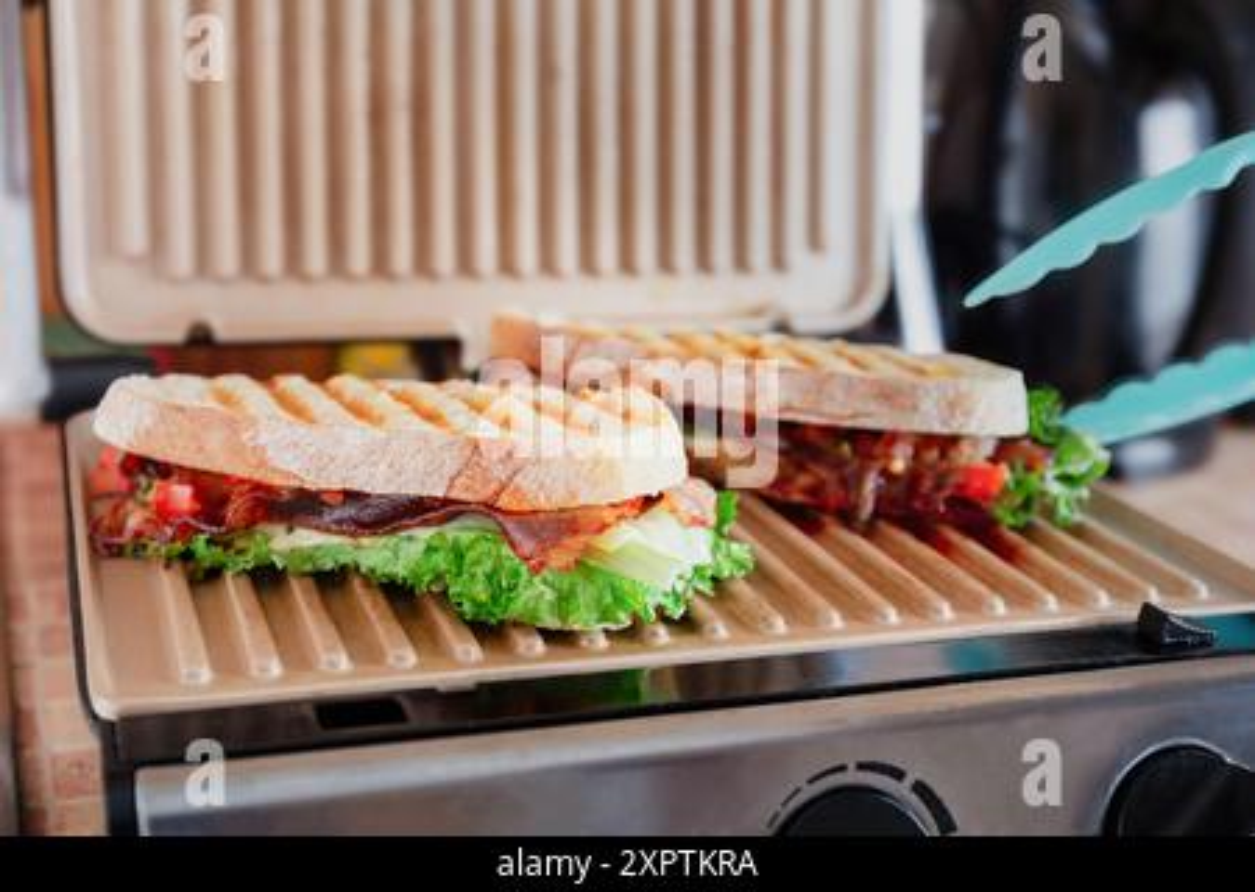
**Question:** Where along the depth axis is the sandwich filling at pixel (430, 544), counting from the camera? [centimetres] Round it.
**Answer:** 67

**Question:** Distance from the green lettuce leaf at pixel (483, 572) to the grilled sandwich at pixel (419, 494)? [centimetres] Round it.
**Answer:** 3

**Question:** What's the distance from my viewpoint to the green lettuce leaf at pixel (483, 572)? [centimetres] Round it.
**Answer:** 65

**Question:** I'd like to know the distance between the sandwich filling at pixel (430, 544) and the point at (609, 213). [centimetres] Round it.
**Answer:** 21

**Question:** Estimate how far from the lens the grilled sandwich at pixel (419, 494) is. [centimetres] Round it.
**Answer:** 67

**Question:** So how far is the white bread at pixel (402, 439) from the point at (838, 98)? [centimetres] Round it.
**Answer:** 25

**Question:** Could you figure out which of the white bread at pixel (402, 439) and the point at (743, 249) is farther away?
**Answer:** point at (743, 249)

**Question:** The point at (291, 723) is how far from the camera? [centimetres] Round it.
**Answer:** 59

